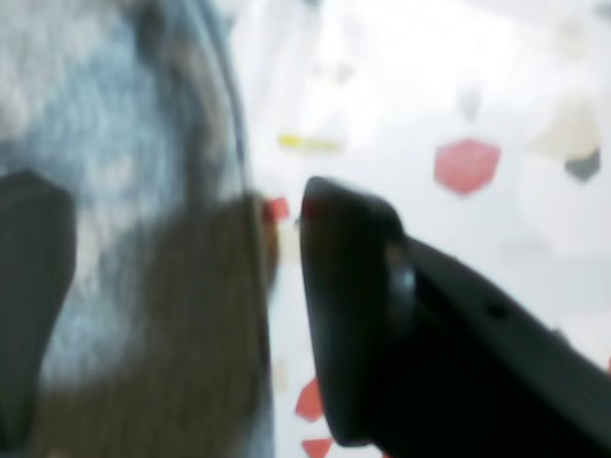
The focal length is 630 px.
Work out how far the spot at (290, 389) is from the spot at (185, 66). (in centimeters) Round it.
Approx. 6 cm
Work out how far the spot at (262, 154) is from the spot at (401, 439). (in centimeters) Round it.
Approx. 5 cm
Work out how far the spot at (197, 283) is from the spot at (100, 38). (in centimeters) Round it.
Approx. 5 cm
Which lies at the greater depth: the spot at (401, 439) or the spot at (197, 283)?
The spot at (197, 283)
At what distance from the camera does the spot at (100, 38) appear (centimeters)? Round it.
Approx. 10 cm
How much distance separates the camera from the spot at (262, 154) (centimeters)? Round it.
Approx. 12 cm
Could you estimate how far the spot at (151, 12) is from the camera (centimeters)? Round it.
Approx. 10 cm
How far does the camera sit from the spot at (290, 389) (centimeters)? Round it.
Approx. 12 cm
